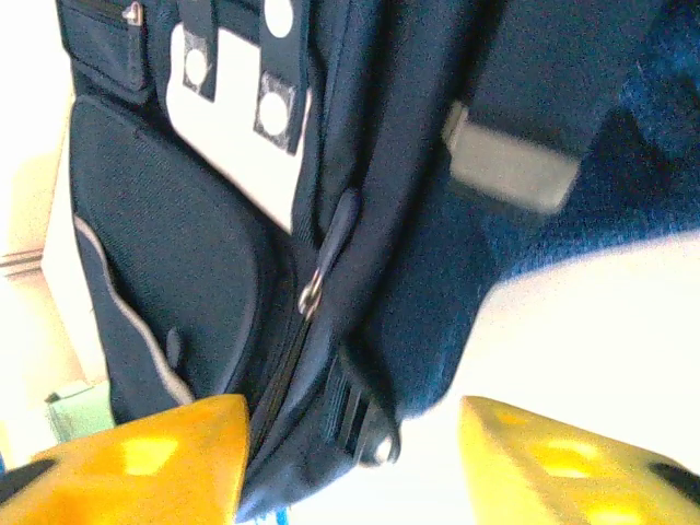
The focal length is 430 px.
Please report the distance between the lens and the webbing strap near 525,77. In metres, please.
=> 0.088 m
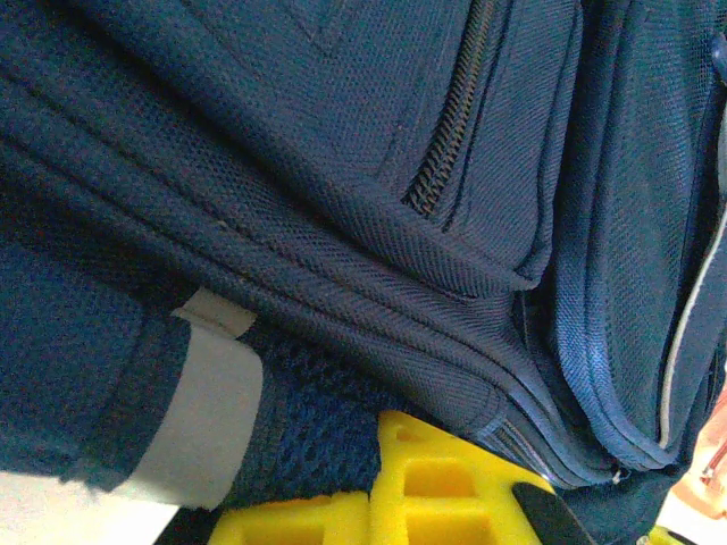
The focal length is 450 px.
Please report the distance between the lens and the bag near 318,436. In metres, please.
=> 0.064 m
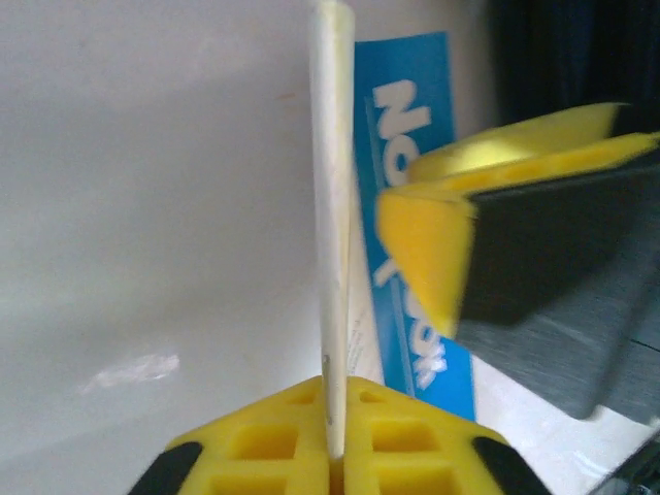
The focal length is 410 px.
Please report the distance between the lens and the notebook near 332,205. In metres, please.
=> 0.063 m
